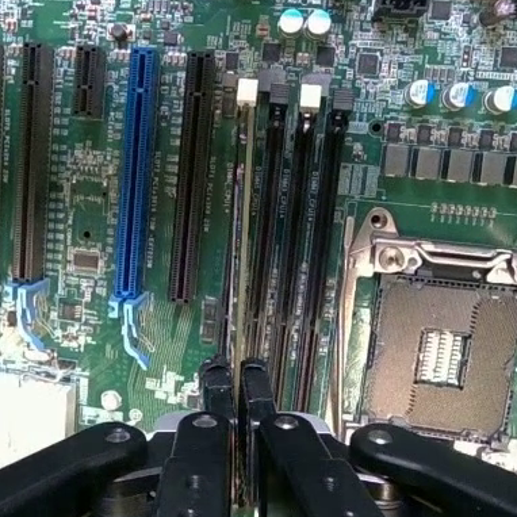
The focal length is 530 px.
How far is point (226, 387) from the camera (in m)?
0.132
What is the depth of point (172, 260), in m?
0.195
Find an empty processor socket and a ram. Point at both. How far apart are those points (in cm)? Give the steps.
Empty processor socket: at (454, 337), depth ≈ 18.9 cm
Ram: at (234, 297), depth ≈ 19.9 cm
Offset in the image plane ≈ 7.9 cm
Depth offset = 19.9 - 18.9 = 1.0 cm
Distance = sqrt(offset in the image plane^2 + depth offset^2) = sqrt(7.9^2 + 1.0^2) = 8.0 cm
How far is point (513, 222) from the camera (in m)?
0.182
